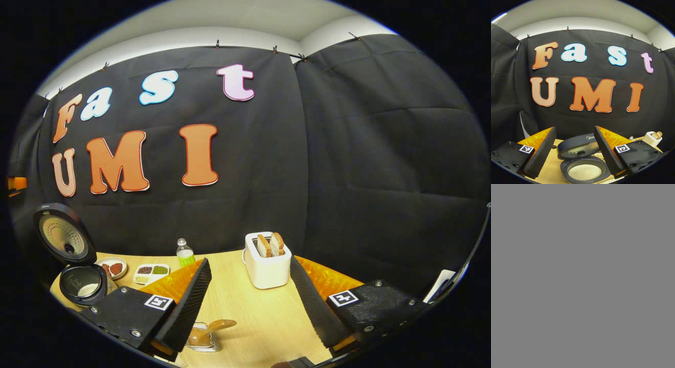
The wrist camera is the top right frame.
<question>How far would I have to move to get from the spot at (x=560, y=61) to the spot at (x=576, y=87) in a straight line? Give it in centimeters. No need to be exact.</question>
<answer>31 cm</answer>
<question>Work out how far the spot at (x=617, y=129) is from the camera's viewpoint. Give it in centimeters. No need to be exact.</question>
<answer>66 cm</answer>
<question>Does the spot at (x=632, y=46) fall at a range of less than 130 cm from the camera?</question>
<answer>yes</answer>
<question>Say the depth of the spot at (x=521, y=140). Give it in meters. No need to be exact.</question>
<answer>0.65 m</answer>
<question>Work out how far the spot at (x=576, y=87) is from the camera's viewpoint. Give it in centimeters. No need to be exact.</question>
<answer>65 cm</answer>
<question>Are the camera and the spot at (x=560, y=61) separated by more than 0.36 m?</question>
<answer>yes</answer>
